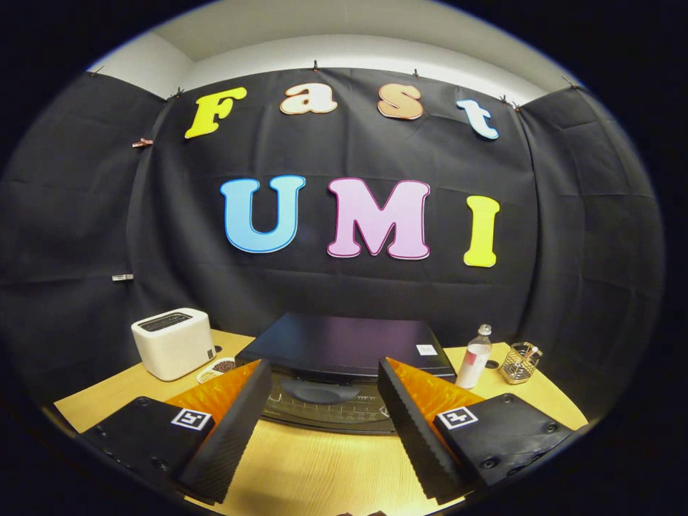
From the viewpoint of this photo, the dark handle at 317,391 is 0.270 metres away.
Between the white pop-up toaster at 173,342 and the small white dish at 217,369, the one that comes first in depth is the white pop-up toaster.
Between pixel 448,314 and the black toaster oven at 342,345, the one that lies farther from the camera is pixel 448,314.
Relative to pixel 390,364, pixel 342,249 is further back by 0.695 metres.
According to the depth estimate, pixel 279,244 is 0.818 metres from the camera.
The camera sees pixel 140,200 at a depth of 0.774 metres.
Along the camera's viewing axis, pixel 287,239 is 0.818 metres out.
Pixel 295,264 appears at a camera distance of 0.821 metres.
